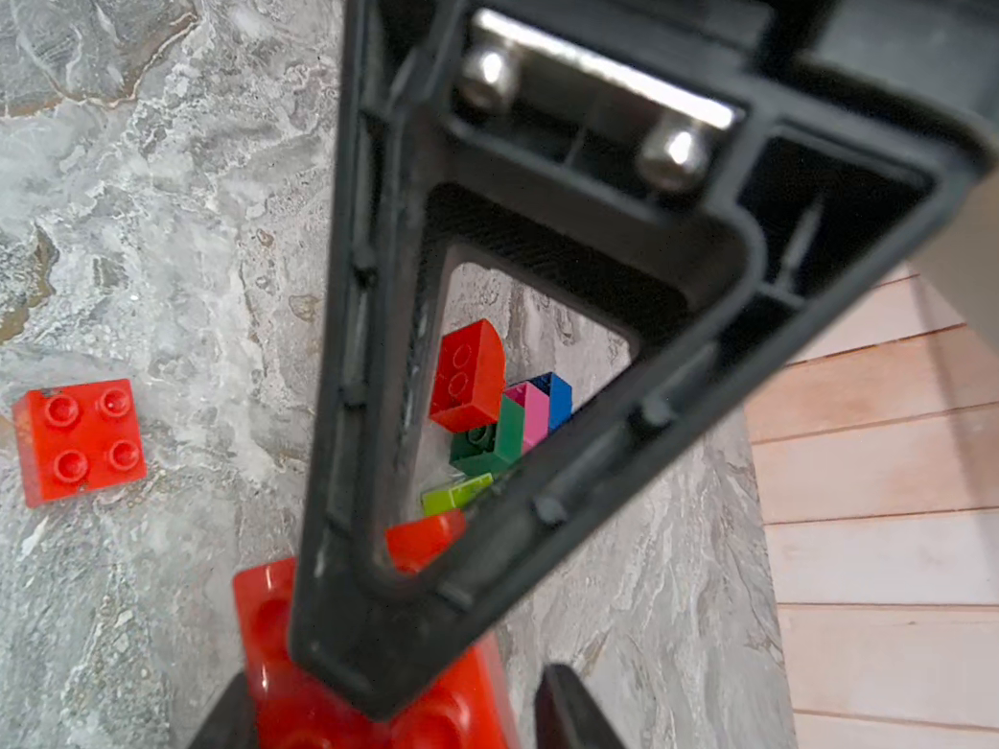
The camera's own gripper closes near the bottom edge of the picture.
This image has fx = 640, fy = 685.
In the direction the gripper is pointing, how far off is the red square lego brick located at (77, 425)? 10.5 centimetres
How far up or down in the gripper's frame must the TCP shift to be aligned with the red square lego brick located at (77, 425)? down: 2.4 centimetres
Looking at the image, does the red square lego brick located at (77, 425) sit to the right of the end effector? no
